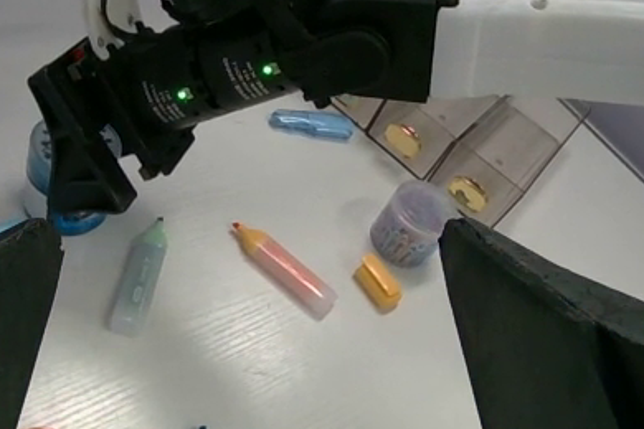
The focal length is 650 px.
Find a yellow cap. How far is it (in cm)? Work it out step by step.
Pixel: (374, 278)
Edge pixels: (362, 263), (395, 304)
Size in the image = √((395 - 362)² + (304 - 263)²) = 53 px
Real size ≈ 4.2 cm
Depth = focal length × real size / size in the image = 650 × 4.2 / 53 = 51.5 cm
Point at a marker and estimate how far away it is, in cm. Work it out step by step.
Pixel: (311, 291)
Edge pixels: (236, 222), (329, 309)
Size in the image = √((329 - 236)² + (309 - 222)²) = 127 px
Real size ≈ 10.1 cm
Depth = focal length × real size / size in the image = 650 × 10.1 / 127 = 51.7 cm
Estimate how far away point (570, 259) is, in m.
0.64
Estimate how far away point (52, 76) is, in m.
0.36
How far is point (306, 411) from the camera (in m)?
0.45
